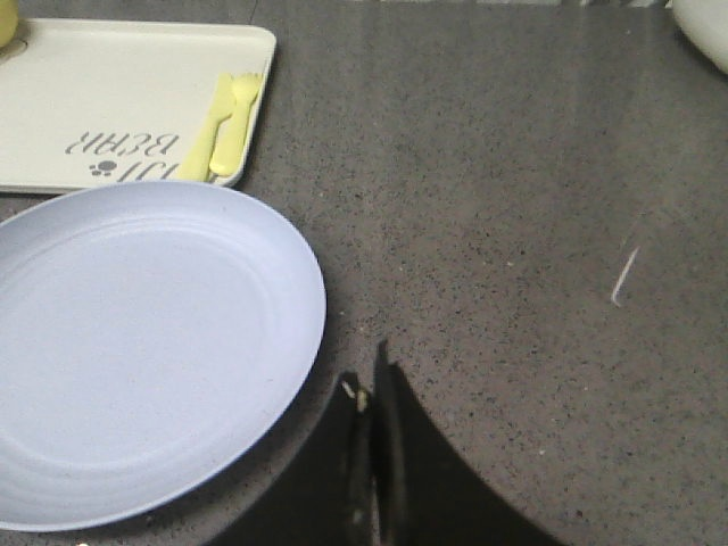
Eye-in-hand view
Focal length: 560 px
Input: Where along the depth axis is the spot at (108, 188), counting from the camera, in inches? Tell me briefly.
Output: The range from the camera to the spot at (108, 188) is 14.7 inches.
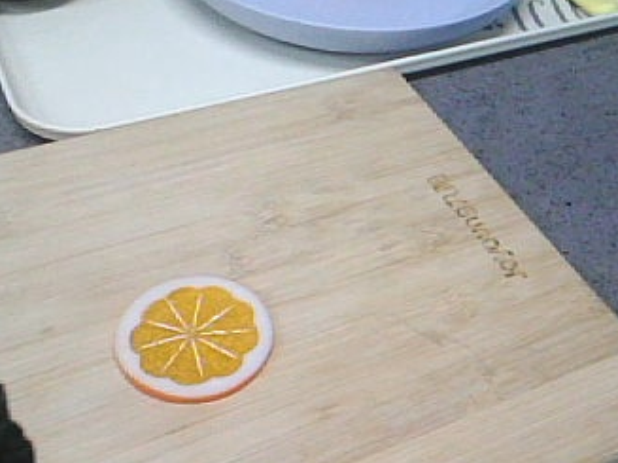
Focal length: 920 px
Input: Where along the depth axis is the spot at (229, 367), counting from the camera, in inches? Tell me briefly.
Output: The range from the camera to the spot at (229, 367) is 13.2 inches.
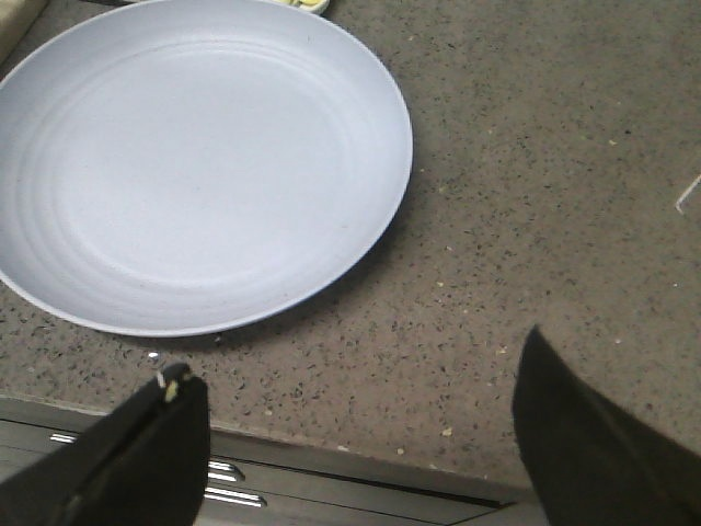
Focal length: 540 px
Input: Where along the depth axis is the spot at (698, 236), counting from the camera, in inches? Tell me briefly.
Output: The range from the camera to the spot at (698, 236) is 11.7 inches.
